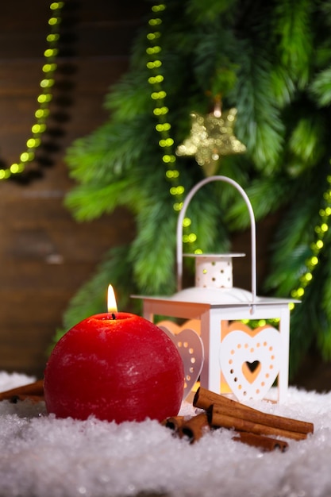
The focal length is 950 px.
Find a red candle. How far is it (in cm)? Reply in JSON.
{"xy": [114, 371], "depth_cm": 53.6}
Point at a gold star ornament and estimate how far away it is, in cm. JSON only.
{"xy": [211, 139], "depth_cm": 77.7}
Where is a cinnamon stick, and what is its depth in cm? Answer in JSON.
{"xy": [248, 413], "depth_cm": 56.1}
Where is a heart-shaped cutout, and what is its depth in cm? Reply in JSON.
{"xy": [187, 353], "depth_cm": 62.3}
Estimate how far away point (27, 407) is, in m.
0.613
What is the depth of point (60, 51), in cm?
91.7
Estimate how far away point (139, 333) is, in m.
0.555
